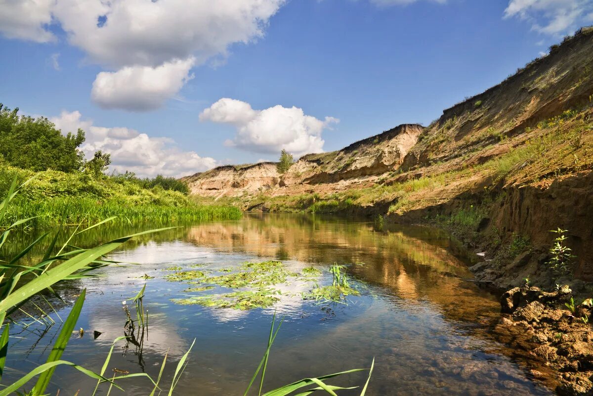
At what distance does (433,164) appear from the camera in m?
37.6

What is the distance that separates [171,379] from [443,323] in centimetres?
352

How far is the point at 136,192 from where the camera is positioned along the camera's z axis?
3500 cm

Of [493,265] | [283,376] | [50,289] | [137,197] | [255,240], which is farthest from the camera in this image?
[137,197]

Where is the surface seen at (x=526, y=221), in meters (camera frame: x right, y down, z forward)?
(5.03, 0.51, 7.67)

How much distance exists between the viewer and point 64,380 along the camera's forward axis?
10.5ft

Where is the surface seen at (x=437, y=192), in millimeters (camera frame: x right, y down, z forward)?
(9536, -402, 23781)

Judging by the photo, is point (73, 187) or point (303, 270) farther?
point (73, 187)

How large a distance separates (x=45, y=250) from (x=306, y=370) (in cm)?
951

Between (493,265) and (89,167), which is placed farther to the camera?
(89,167)

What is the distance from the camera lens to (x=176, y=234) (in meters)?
17.5

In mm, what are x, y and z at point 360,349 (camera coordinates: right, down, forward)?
(723, 1713, 3959)

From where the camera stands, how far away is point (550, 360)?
3701 mm

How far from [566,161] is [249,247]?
9.49 m

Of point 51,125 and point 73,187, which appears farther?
point 51,125

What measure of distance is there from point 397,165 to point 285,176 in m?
27.9

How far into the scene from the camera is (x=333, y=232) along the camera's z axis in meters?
18.4

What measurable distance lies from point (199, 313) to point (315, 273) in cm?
351

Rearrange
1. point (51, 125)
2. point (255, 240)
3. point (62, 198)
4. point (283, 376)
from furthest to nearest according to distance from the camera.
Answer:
point (51, 125)
point (62, 198)
point (255, 240)
point (283, 376)

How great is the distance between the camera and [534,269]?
20.1 feet

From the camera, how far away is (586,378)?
10.7 ft

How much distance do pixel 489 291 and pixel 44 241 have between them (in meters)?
13.3

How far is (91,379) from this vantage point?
3320mm
